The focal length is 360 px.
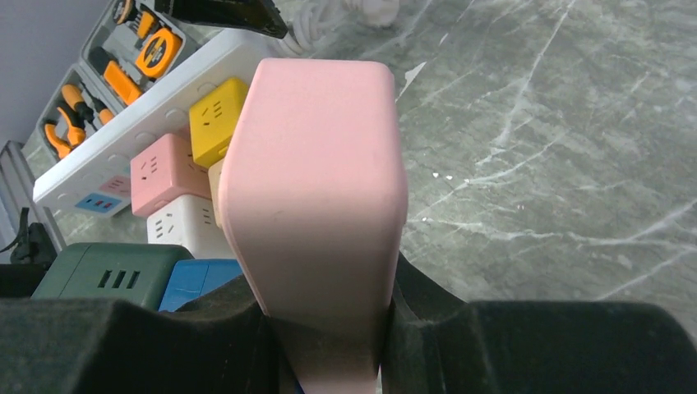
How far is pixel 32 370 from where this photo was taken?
29 millimetres

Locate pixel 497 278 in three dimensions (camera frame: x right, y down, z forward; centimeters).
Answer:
(9.9, 5.8, 24.5)

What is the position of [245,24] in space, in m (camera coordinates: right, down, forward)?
(-0.079, -0.123, 0.255)

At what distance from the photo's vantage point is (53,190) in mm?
363

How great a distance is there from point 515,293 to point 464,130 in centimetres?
12.3

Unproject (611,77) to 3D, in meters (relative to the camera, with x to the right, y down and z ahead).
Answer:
(0.174, -0.080, 0.239)

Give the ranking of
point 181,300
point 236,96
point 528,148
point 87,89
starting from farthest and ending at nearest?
point 87,89
point 236,96
point 528,148
point 181,300

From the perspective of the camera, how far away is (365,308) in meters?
0.07

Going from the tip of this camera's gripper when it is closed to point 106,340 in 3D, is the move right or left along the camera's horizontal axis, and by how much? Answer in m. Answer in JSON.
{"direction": "left", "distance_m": 0.016}

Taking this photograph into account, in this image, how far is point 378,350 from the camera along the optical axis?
0.08 m

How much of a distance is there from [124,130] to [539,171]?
35.4 centimetres

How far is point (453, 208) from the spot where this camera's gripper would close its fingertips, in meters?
0.14

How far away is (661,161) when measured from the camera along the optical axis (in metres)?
0.22

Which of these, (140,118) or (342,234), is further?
(140,118)

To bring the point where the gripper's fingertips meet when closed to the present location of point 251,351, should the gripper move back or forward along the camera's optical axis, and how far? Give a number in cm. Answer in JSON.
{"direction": "back", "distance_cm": 8.8}

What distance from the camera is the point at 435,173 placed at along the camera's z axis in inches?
10.94

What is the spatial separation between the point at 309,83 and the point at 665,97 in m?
0.26

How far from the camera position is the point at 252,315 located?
2.53 inches

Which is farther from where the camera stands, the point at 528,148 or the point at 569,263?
the point at 528,148

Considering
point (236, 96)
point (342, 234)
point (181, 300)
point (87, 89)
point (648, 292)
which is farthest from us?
point (87, 89)

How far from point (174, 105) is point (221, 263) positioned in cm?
22.5

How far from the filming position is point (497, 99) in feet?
0.88

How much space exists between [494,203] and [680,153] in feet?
0.36

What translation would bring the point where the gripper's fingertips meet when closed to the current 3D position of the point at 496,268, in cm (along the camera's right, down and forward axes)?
(10.4, 3.2, 9.8)

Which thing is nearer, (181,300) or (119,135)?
(181,300)

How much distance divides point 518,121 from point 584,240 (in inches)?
3.69

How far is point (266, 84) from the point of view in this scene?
0.07m
